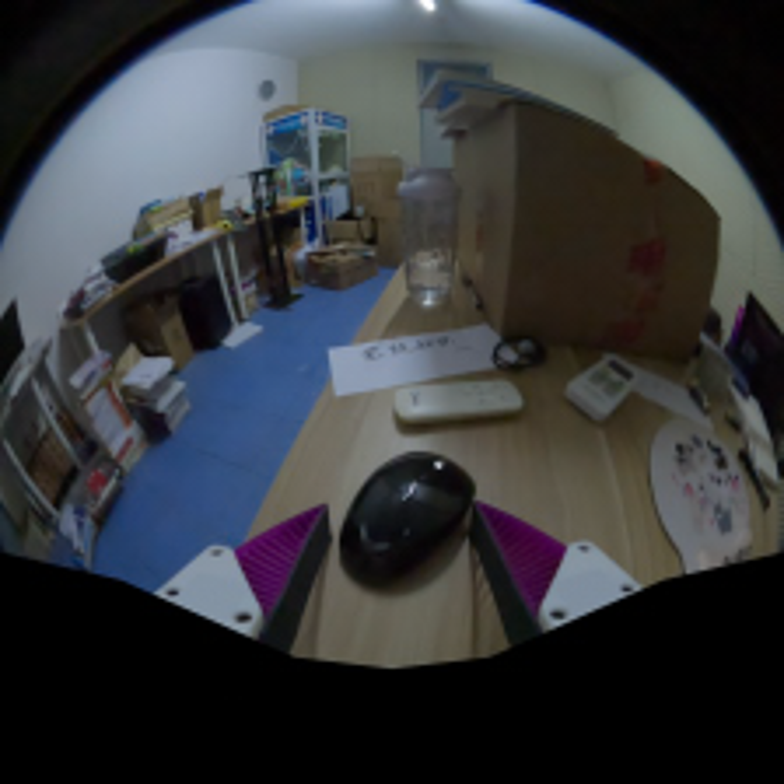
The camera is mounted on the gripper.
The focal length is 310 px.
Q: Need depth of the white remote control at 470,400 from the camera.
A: 10.8 inches
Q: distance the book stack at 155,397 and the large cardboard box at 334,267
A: 68.1 inches
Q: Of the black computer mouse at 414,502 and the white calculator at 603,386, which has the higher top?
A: the black computer mouse
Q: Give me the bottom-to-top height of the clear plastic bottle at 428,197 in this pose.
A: 8.1 inches
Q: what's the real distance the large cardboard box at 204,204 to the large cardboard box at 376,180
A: 67.2 inches
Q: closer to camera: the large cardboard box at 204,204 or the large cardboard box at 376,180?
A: the large cardboard box at 204,204
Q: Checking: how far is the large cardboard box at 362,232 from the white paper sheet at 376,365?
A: 113.2 inches
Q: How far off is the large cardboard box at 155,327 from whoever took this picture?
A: 55.8 inches
